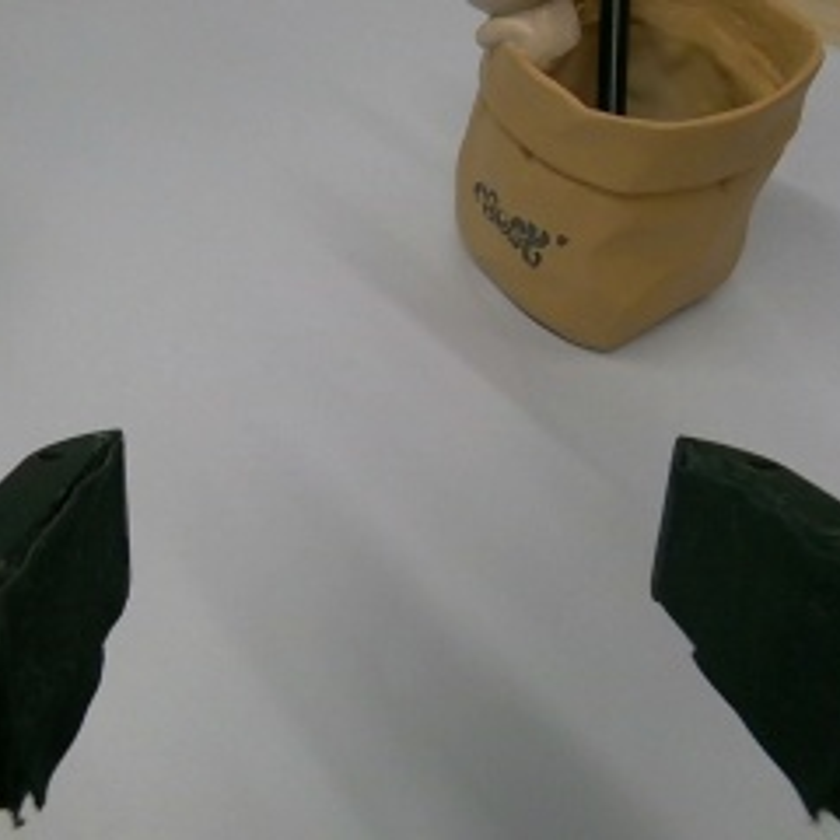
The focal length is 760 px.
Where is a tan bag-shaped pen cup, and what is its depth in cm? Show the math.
Position in the image: (603, 197)
Edge pixels: (480, 84), (752, 205)
Size in the image = √((752 − 480)² + (205 − 84)²) = 298 px
Physical size ≈ 7.5 cm
Distance = focal length × physical size ÷ size in the image = 760 × 7.5 ÷ 298 = 19.1 cm
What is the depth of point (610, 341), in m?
0.218
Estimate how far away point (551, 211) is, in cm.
19.6
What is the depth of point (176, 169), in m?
0.307
